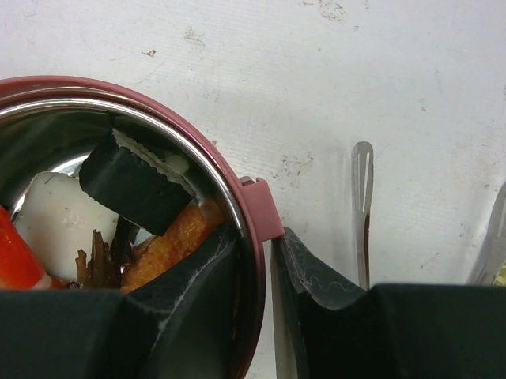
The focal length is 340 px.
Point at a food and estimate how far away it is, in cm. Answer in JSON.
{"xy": [61, 216], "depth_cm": 14.7}
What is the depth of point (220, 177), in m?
0.131
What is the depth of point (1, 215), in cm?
13.2
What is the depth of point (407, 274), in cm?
28.7
